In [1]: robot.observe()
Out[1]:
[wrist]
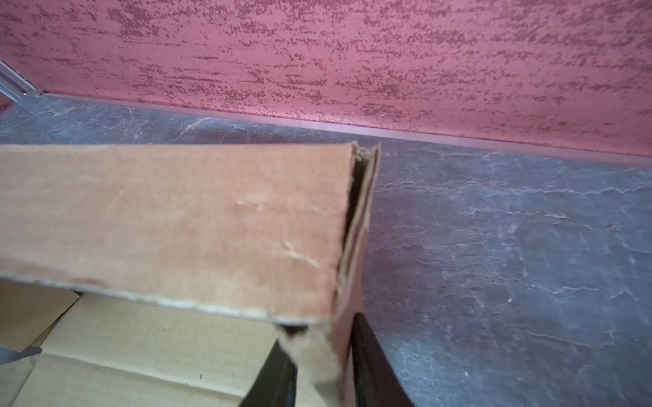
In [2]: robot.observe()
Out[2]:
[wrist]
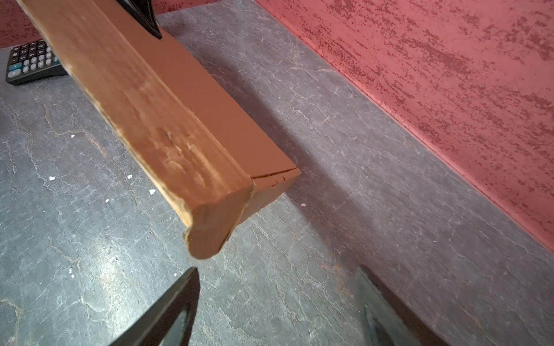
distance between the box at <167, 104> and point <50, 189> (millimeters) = 351
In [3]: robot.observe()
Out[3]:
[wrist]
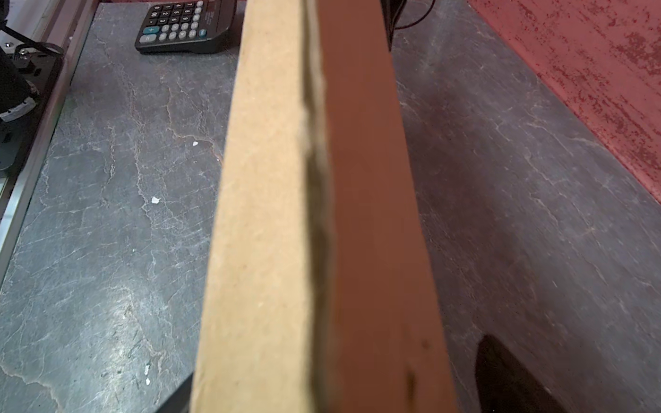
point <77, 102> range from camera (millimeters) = 415
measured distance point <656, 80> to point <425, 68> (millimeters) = 306
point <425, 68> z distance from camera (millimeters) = 506
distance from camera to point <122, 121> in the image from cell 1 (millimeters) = 362
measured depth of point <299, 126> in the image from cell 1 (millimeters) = 298
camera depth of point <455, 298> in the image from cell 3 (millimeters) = 308
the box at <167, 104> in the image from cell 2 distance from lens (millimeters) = 105
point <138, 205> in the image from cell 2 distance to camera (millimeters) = 297
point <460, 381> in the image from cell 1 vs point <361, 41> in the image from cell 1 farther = point <361, 41> in the image from cell 1
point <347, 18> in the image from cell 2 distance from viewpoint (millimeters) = 440
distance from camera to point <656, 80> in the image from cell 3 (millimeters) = 375
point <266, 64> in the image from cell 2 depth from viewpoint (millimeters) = 488
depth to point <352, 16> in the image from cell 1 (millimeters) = 206
